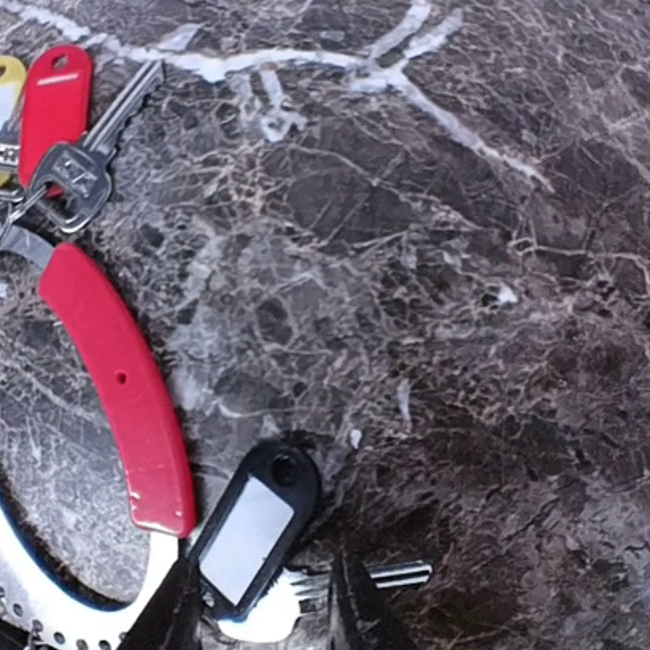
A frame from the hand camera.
As pictured, are the gripper fingers to the right or the left of the red segment?
Answer:
right
With respect to the picture, does the red segment head down or up to reach the black-tagged key?
Answer:
down
With the red segment as the goal, is the required motion of the black-tagged key to the left or to the right in the image?
Answer:
left
Is 23 mm forward too short, in the sense that the gripper's fingertips would stop short of the red segment? (yes/no)
Answer:
Yes
